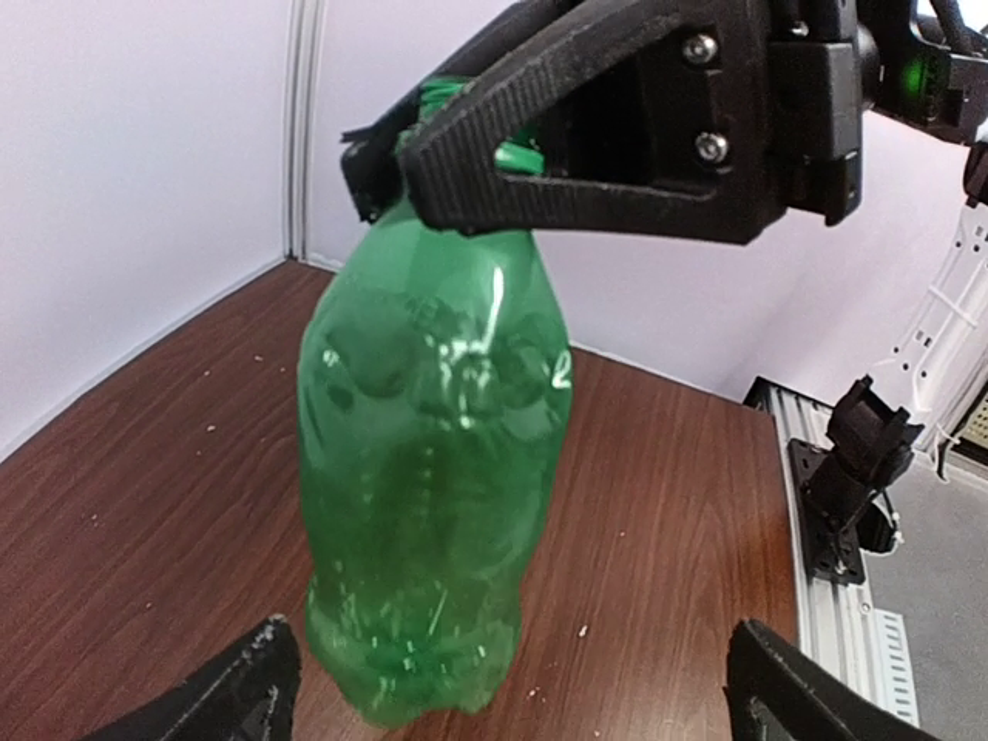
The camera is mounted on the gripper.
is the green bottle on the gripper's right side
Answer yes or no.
no
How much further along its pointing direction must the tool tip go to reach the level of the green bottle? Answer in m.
0.014 meters
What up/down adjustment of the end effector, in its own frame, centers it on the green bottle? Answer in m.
0.055 meters up
